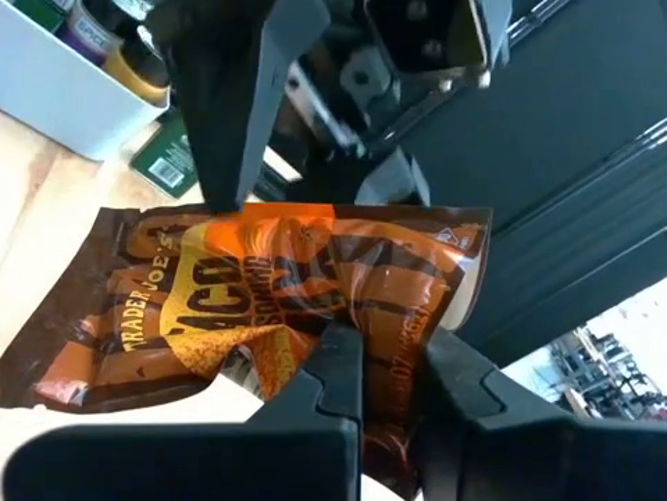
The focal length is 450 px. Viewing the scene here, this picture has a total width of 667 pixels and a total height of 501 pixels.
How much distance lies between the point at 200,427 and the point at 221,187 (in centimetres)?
10.2

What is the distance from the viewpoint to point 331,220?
11.6 cm

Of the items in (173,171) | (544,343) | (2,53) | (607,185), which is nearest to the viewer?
(2,53)

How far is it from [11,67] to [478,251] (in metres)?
0.367

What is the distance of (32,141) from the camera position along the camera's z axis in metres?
0.353

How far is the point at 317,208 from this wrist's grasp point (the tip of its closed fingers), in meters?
0.035

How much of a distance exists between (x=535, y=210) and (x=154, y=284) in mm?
1578

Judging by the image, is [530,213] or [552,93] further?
[530,213]

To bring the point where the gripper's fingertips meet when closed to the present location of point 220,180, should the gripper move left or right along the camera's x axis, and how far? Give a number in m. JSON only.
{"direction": "left", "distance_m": 0.044}

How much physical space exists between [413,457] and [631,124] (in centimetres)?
161.0

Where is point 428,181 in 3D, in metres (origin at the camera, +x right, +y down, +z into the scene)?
(0.302, -0.218, 1.426)

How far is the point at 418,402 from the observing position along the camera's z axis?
0.252ft

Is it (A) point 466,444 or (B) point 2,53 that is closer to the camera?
(A) point 466,444

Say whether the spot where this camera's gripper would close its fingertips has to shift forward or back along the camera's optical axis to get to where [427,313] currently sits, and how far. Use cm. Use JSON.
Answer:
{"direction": "back", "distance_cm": 1.8}

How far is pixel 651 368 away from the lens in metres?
3.736

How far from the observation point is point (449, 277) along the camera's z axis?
95 millimetres

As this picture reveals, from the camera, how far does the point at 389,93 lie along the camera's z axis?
0.672 ft

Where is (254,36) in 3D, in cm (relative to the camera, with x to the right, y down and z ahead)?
(-2.4, -6.5, 13.7)

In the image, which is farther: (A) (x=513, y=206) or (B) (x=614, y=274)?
(B) (x=614, y=274)

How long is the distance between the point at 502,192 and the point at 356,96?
138.3 centimetres

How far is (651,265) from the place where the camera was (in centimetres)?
246.7

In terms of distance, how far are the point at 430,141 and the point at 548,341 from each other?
1994 millimetres

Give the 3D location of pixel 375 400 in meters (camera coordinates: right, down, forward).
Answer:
(0.008, 0.030, 0.089)

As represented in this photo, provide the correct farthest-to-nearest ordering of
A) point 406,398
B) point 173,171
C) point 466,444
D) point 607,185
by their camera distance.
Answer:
point 607,185 → point 173,171 → point 406,398 → point 466,444

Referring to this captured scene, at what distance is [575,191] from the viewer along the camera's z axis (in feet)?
4.848

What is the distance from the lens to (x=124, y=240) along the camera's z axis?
0.134 metres

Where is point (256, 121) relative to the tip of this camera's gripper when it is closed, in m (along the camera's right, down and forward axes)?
(-0.034, -0.057, 0.025)
